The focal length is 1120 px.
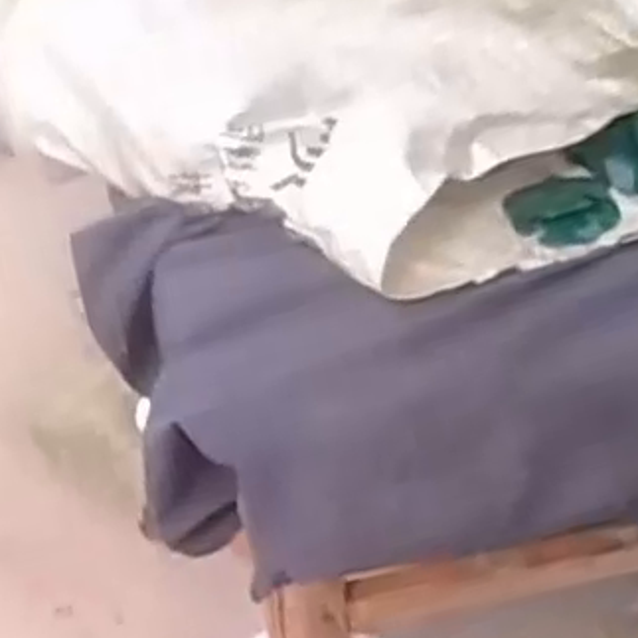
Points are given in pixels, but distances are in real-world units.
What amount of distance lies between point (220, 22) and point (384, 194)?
0.256 metres

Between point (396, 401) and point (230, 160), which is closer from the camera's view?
point (396, 401)

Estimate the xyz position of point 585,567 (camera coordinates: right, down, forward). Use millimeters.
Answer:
(180, 168, 749)

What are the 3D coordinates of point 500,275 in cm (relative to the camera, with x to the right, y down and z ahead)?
(11.7, -2.8, 72.7)

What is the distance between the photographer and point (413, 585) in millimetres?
720

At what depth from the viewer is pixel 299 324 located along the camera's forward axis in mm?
696

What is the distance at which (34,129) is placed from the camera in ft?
3.124

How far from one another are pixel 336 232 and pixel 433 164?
0.091 m

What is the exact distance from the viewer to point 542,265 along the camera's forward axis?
0.741m

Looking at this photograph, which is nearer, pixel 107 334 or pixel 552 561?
pixel 552 561

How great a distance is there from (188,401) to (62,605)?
2.019 feet

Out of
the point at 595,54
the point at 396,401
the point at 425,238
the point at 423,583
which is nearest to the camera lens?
the point at 396,401

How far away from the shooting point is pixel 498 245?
0.764 meters

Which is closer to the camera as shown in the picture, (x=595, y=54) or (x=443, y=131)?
(x=443, y=131)

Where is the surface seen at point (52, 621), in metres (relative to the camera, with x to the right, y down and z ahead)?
(-0.280, 0.318, 1.151)

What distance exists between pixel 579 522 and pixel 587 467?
3.3cm

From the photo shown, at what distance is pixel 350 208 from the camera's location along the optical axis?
2.379 feet

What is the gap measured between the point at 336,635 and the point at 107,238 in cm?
34.4

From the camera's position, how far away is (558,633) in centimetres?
101.0

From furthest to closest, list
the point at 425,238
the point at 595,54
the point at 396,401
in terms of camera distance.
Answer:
the point at 595,54 > the point at 425,238 > the point at 396,401

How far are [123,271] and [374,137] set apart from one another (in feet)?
0.696

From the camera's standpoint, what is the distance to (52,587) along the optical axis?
3.942 ft

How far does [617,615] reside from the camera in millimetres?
967
